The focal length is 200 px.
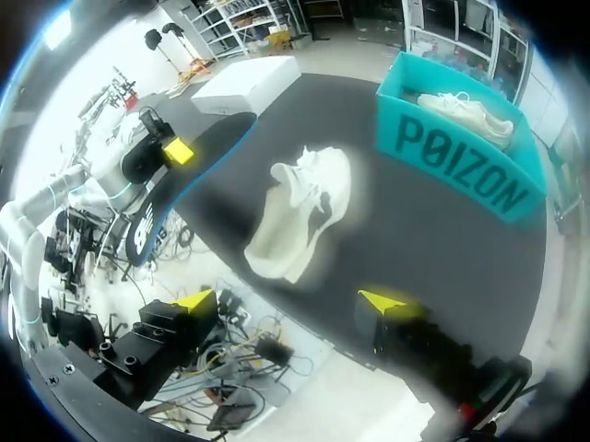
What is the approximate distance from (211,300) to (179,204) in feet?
1.80

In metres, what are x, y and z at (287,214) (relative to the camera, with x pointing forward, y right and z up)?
(0.296, -0.003, 0.014)

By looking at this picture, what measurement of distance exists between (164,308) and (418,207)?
1.351 ft

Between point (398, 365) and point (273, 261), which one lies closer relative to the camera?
point (398, 365)

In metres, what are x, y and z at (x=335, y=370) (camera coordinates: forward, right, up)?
(0.799, 0.246, -0.786)

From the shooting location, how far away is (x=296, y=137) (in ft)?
1.58

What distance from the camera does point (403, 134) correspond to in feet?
0.99

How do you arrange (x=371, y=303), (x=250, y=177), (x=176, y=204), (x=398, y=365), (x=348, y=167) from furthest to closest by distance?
1. (x=176, y=204)
2. (x=250, y=177)
3. (x=348, y=167)
4. (x=371, y=303)
5. (x=398, y=365)

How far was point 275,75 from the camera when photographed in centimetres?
51.7

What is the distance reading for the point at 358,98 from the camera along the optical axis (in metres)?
0.47

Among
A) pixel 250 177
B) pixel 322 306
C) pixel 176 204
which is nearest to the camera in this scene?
pixel 322 306

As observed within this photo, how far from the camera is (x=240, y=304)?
103.1cm

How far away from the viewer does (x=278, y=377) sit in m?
0.80

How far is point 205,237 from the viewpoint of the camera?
1.523 ft

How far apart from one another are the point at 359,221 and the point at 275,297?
219 mm

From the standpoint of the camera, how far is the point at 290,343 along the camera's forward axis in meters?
0.89

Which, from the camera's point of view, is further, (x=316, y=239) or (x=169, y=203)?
(x=316, y=239)

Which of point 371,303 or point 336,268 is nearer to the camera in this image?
point 371,303

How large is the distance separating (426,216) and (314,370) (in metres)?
0.94

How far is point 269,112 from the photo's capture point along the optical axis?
22.00 inches

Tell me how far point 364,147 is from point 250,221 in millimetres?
317

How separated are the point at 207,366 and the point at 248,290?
51.4 centimetres

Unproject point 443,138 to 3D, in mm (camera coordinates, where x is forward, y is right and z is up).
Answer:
(236, 272, 149)
